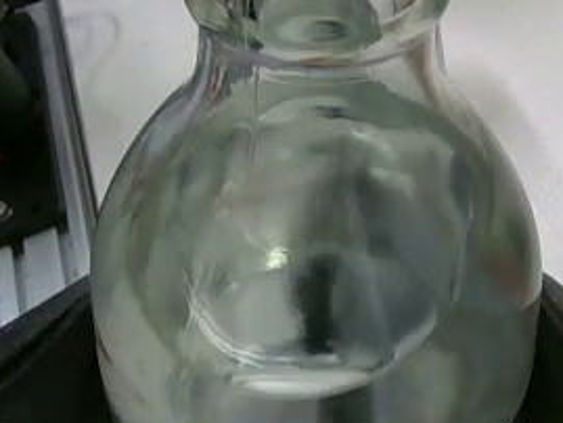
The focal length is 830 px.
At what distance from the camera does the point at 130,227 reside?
0.356 ft

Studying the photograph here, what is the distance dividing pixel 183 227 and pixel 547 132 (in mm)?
405

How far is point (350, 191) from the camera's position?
0.099 m

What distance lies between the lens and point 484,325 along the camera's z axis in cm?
10.7

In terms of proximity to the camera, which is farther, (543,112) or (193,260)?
(543,112)

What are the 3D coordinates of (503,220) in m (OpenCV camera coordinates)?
(0.030, 0.001, 0.109)

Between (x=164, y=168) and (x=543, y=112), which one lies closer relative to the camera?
(x=164, y=168)

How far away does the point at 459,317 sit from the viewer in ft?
0.340

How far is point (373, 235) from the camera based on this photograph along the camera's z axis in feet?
0.326

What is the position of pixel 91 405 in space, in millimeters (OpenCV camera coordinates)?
(-27, 28, 122)

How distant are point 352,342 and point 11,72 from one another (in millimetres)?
488

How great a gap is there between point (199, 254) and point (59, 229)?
0.435 meters

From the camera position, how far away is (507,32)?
51.6cm

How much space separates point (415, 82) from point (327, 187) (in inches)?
0.66

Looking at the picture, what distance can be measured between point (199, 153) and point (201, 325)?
2.1cm

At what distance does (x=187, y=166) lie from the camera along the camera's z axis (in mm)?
104

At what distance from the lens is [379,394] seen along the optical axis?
10.0 centimetres

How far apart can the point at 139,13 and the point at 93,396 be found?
52.8cm

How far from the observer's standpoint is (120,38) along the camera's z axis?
605 millimetres

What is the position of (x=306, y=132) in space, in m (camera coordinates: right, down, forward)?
(0.003, -0.009, 0.098)
